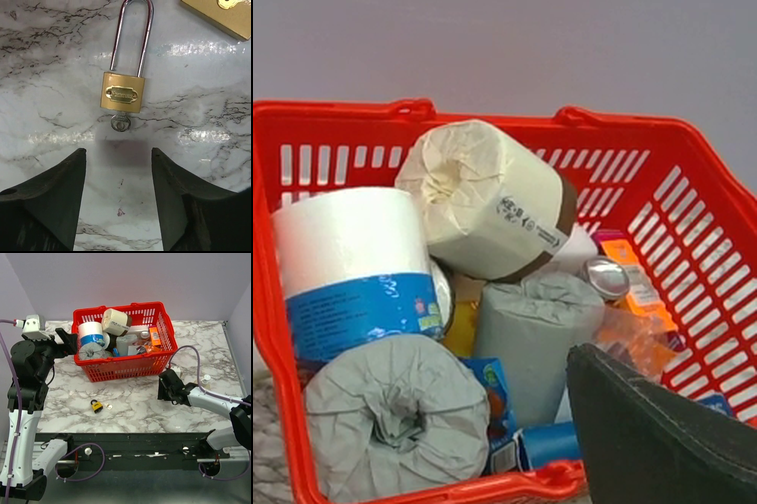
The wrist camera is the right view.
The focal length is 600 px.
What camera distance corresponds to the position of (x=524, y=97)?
0.724m

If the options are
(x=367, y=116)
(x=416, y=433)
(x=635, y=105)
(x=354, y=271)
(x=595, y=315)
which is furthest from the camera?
(x=635, y=105)

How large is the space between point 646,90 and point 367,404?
573 millimetres

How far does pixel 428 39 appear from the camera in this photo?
633 millimetres

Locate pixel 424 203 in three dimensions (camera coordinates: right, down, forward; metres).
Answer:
(-0.066, -0.039, 0.479)

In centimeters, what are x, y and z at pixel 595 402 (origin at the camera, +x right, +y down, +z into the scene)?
(1.9, 3.2, 12.9)

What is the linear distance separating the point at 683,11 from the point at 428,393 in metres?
0.539

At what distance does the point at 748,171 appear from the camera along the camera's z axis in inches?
36.68

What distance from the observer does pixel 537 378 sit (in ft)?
1.607

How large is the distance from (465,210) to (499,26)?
282 millimetres

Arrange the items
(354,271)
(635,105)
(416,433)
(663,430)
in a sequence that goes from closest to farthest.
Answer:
(663,430) < (416,433) < (354,271) < (635,105)

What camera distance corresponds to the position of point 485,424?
0.353 meters

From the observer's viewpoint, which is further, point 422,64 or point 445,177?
point 422,64

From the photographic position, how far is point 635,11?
671 millimetres

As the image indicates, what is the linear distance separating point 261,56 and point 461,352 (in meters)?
0.370

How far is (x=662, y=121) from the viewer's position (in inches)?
24.33

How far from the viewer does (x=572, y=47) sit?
0.687 meters

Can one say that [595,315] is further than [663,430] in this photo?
Yes

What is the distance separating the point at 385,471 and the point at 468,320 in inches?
8.61

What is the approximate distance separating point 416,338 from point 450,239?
0.396 ft

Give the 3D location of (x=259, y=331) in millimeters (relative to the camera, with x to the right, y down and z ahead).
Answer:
(-137, 44, 317)

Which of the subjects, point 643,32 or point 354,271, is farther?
point 643,32

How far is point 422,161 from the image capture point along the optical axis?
0.494 m
